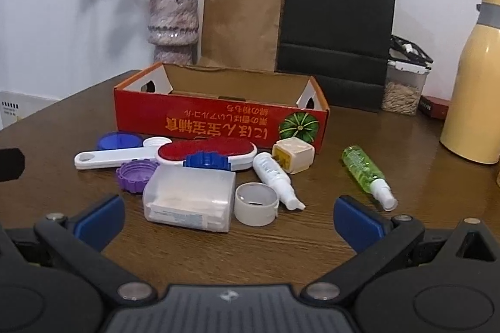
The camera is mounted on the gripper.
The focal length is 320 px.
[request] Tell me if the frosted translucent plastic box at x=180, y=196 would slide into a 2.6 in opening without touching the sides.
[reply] No
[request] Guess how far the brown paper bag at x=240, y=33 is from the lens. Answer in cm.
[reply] The depth is 76.9 cm.
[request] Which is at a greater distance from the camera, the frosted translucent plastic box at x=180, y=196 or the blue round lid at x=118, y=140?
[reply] The blue round lid is the more distant one.
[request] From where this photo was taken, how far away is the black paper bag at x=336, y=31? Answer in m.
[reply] The depth is 0.674 m.
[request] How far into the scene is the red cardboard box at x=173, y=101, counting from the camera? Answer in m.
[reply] Maybe 0.468 m.
